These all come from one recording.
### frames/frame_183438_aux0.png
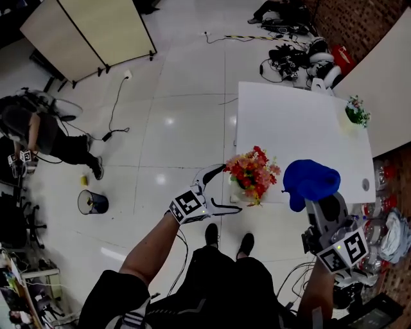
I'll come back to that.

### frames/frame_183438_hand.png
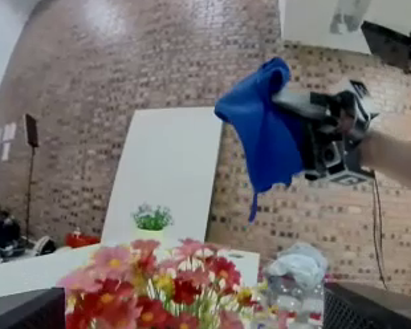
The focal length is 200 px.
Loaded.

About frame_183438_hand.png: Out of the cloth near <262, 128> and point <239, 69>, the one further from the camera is point <239, 69>.
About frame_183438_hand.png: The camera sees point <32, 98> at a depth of two hundred fifty-three centimetres.
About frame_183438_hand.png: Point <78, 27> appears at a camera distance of two hundred fifty-five centimetres.
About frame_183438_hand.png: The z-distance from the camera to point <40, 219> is two hundred nine centimetres.
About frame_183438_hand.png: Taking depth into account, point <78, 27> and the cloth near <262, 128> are three hundred seventy-four centimetres apart.
